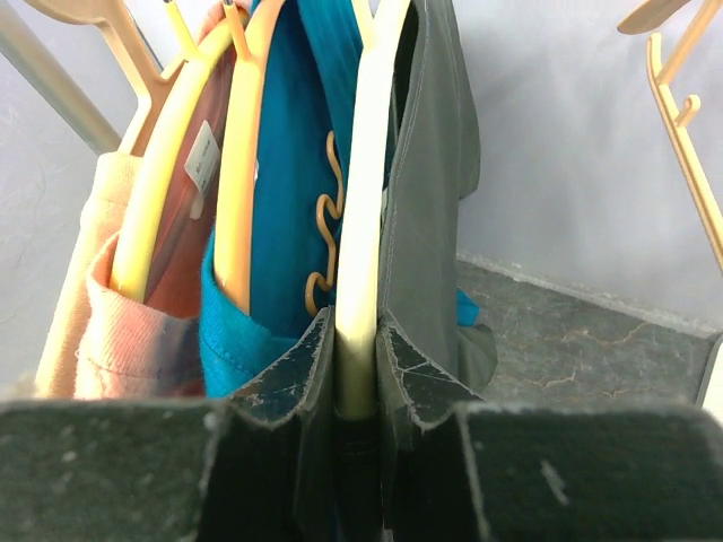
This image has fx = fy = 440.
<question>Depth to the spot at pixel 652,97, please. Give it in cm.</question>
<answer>33.1 centimetres, roughly.</answer>
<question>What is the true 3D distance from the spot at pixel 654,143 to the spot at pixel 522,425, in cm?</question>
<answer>About 41.8 centimetres.</answer>
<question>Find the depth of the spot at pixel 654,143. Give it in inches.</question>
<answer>Roughly 14.2 inches.</answer>
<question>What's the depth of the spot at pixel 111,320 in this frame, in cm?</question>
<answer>I'd estimate 12.7 centimetres.</answer>
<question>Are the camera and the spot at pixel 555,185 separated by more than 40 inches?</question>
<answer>no</answer>
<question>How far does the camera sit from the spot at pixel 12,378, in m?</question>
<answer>Looks like 0.634 metres.</answer>
